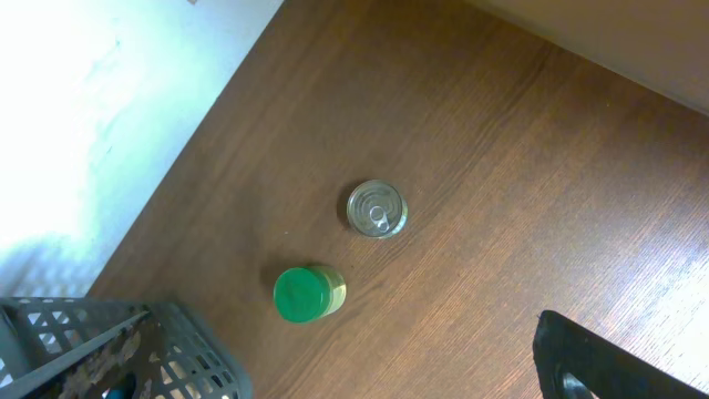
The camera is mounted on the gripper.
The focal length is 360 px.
How far sideways must you move the gripper to be aligned with the green-lidded jar seen at x=311, y=288?
Options: 4.8 centimetres right | 4.8 centimetres left
4.8 centimetres left
How far must the jaws travel forward to reach the level of the green-lidded jar seen at x=311, y=288?
Options: 38.6 centimetres | 26.8 centimetres | 55.6 centimetres | 80.1 centimetres
26.8 centimetres
